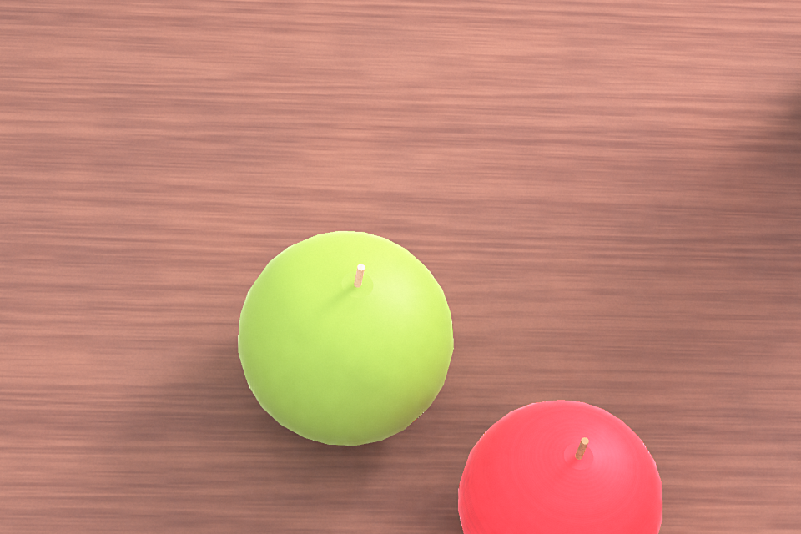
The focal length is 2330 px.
Where along the depth axis is pixel (749, 150), counting from the camera (centimetres)? Answer: 90.7 cm
Is pixel (229, 294) nearer than 40 cm to the camera or not? Answer: no
If you measured from the camera, would pixel (487, 531) or pixel (432, 29) be closer? Answer: pixel (487, 531)
Is pixel (539, 57) set back farther from the camera than pixel (355, 261)? Answer: yes
the depth at pixel (771, 88) (centimetres)? Answer: 92.7 cm
Compute the norm of the vector from pixel (355, 261) to pixel (432, 29). Report lengths in centimetres. Answer: 17.6 cm
How far is pixel (771, 88) away from pixel (229, 294) (centimetres)? Answer: 24.2 cm
